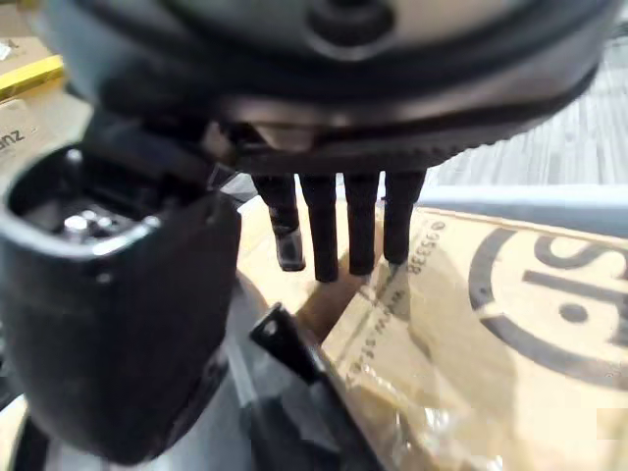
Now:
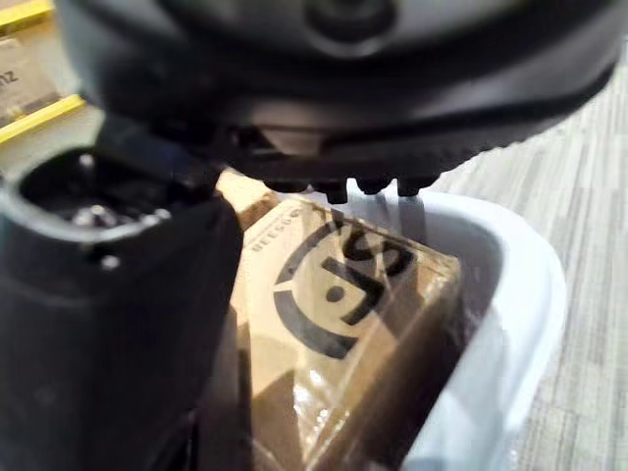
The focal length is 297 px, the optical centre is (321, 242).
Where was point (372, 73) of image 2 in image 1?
on the gripper
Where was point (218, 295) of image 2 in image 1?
on the gripper
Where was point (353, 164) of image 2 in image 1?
on the gripper
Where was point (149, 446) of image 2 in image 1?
on the gripper
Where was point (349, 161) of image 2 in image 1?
on the gripper
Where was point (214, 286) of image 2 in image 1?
on the gripper
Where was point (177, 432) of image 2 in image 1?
on the gripper
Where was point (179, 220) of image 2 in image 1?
on the gripper
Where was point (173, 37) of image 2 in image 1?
on the gripper
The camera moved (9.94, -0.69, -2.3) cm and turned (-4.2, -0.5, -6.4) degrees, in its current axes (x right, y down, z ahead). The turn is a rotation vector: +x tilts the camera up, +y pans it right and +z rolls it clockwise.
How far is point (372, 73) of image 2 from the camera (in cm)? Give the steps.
Match in image 1: it moves with the camera, so can't triangulate
Depth ≈ 4.5 cm
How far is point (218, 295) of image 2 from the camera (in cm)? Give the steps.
Match in image 1: it moves with the camera, so can't triangulate
Depth ≈ 6.3 cm
